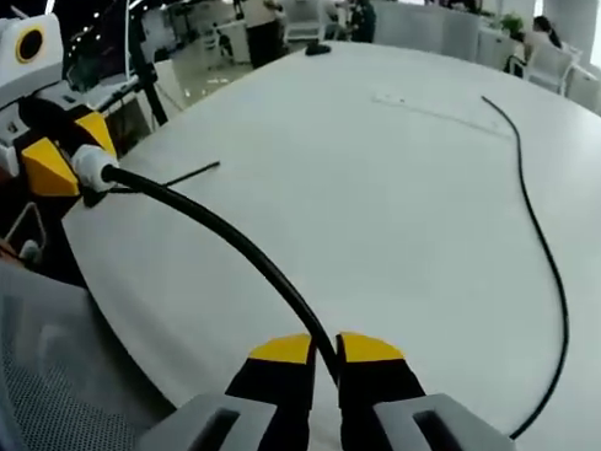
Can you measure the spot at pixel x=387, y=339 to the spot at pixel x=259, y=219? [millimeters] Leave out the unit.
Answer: 192
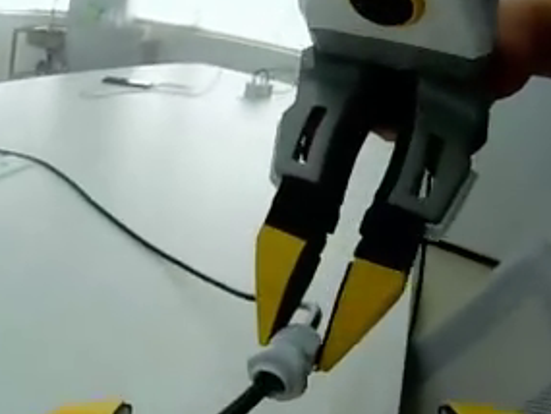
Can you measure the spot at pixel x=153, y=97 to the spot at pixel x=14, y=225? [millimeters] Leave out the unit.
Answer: 815
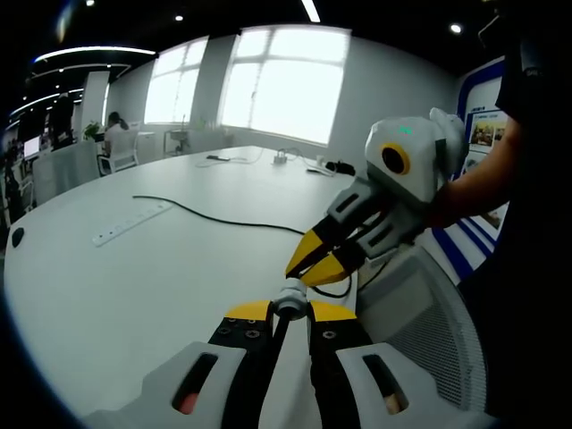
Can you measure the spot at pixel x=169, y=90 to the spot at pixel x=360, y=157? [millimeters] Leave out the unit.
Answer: 3982
